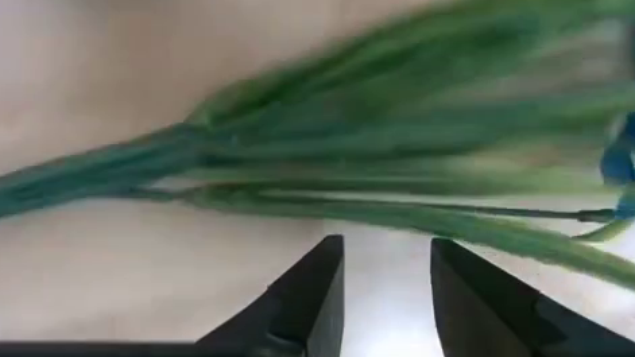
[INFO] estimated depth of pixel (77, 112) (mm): 90
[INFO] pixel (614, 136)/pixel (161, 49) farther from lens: pixel (614, 136)
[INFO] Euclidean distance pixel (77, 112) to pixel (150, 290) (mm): 44
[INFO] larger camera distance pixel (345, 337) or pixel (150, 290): pixel (345, 337)
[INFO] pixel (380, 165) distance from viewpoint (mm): 110
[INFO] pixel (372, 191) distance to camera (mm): 113
